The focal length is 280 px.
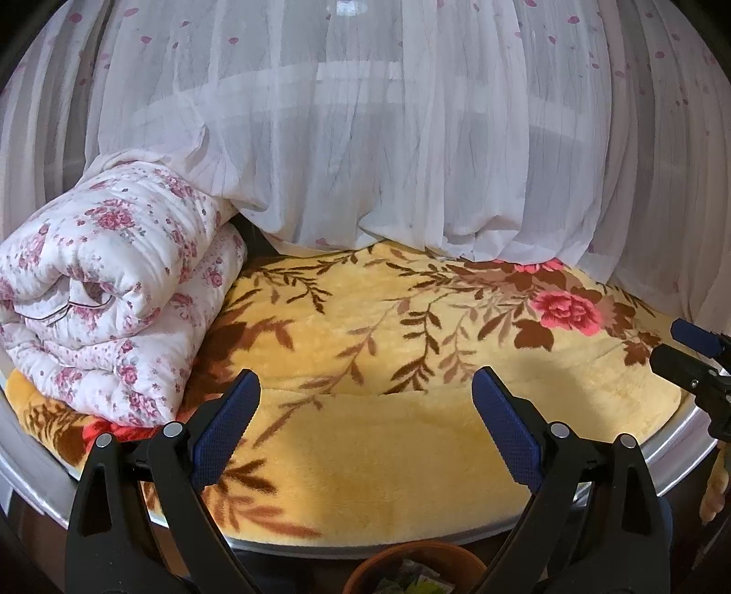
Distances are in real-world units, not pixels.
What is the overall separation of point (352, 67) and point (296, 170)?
0.892ft

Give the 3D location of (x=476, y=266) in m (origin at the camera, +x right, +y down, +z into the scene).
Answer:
(0.282, -0.081, 0.688)

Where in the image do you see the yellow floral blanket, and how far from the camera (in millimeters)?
(388, 347), 430 millimeters

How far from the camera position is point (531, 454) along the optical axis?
0.202 feet

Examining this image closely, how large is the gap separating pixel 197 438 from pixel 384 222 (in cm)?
67.1

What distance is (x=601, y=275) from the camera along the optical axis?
61.1 centimetres

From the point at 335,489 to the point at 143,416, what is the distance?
9.99 inches

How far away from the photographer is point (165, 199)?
0.331 m

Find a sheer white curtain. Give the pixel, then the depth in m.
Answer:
(388, 137), 0.566 m

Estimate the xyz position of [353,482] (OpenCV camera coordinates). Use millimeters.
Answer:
(-13, 176, 225)

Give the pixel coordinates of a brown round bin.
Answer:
(365, 569)

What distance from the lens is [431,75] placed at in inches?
18.34

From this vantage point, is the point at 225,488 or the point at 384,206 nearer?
the point at 225,488

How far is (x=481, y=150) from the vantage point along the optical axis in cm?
57.9

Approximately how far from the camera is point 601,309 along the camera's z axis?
1.668ft

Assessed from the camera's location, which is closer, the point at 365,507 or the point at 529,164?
the point at 365,507

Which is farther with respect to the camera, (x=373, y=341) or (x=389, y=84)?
(x=389, y=84)

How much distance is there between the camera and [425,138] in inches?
21.21

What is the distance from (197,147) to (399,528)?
2.115ft

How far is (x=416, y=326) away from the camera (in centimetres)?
47.5
